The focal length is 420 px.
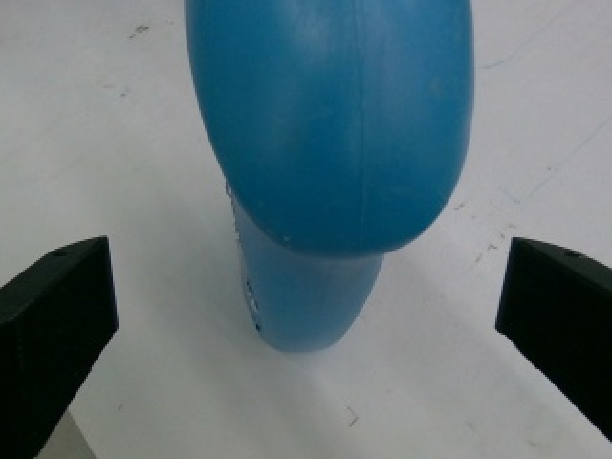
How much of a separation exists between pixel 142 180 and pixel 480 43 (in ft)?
0.81

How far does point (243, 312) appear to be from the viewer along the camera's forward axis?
21.0 centimetres

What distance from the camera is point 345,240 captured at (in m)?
0.07

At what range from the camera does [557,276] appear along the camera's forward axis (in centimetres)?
8.5

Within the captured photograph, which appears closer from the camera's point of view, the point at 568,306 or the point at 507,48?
the point at 568,306

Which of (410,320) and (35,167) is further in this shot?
(35,167)

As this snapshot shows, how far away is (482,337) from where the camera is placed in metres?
0.21

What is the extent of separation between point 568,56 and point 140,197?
29.6cm

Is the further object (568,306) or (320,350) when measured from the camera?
(320,350)

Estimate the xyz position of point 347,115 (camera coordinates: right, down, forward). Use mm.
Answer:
(6, -18, 65)

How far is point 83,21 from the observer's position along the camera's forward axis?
28.7 cm

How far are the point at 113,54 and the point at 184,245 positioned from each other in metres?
0.16

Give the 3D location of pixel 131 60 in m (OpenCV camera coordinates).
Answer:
(-0.120, -0.116, 0.274)

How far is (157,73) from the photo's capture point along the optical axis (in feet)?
0.89

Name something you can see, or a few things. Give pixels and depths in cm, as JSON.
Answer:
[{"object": "bottle", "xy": [331, 163], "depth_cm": 6.7}]

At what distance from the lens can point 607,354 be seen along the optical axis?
0.08m

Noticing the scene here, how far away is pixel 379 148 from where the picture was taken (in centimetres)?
6.7

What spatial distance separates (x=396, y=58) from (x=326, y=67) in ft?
0.04
